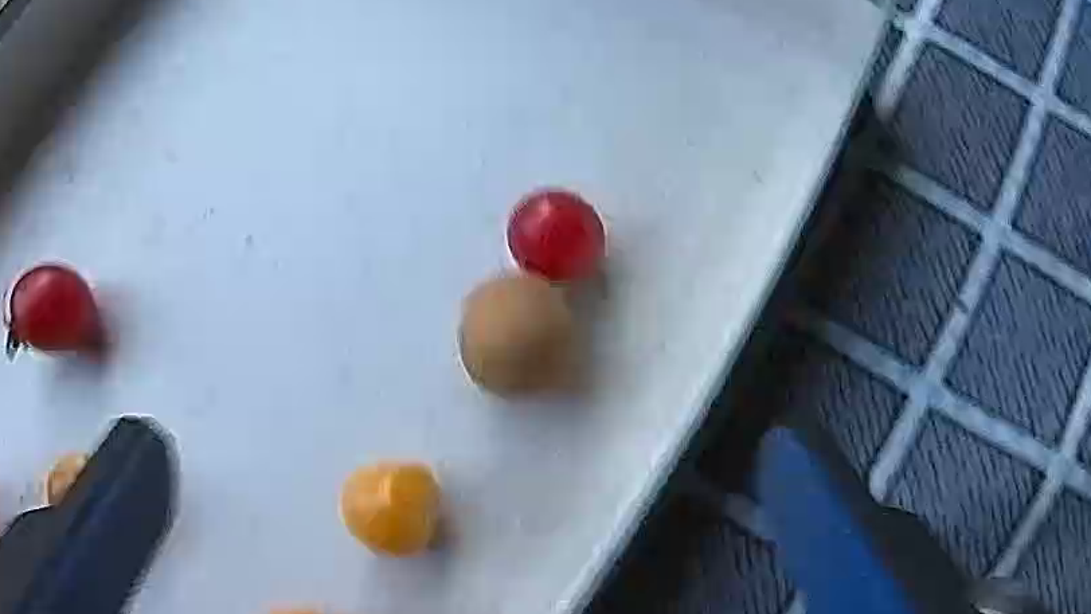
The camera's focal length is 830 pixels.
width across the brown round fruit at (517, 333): 0.024 m
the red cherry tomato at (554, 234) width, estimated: 0.020 m
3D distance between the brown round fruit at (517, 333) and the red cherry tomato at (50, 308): 0.114 m
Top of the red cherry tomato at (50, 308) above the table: 0.025 m
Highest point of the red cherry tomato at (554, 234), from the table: 0.019 m
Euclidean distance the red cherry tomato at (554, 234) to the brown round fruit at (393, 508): 0.064 m
